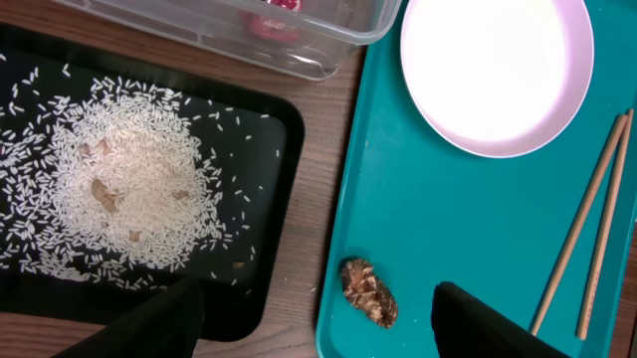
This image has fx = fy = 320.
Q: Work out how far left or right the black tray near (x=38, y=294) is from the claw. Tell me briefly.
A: 0.214 meters left or so.
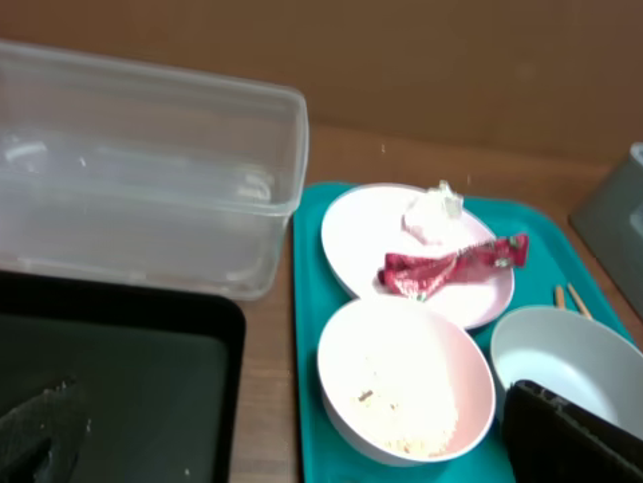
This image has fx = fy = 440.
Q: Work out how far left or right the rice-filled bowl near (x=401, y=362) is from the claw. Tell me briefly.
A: 0.078 meters right or so.
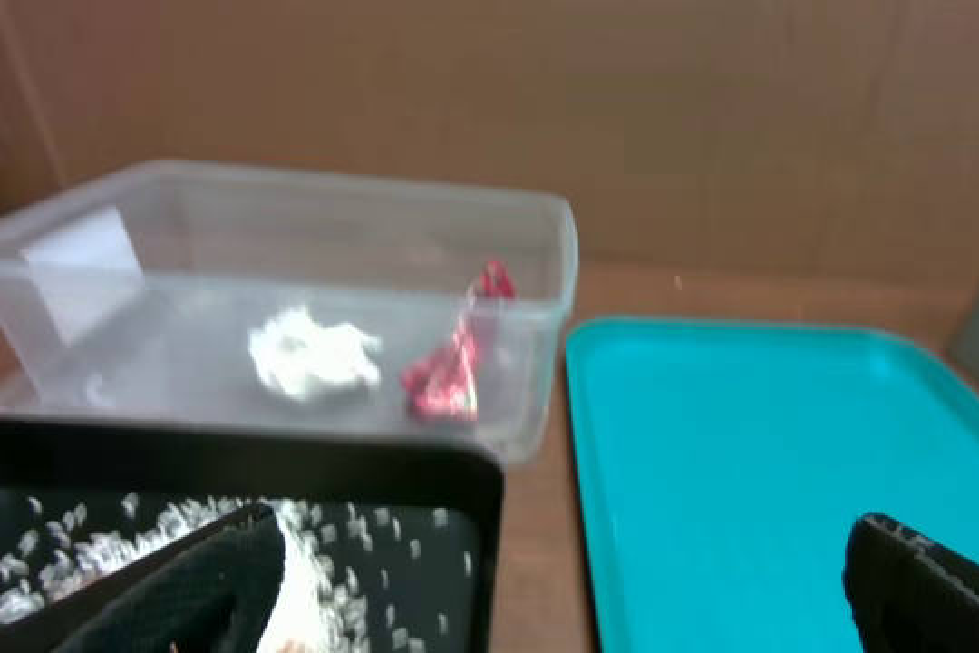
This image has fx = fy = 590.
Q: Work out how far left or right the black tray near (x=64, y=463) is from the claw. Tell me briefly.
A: 0.249 meters left or so.
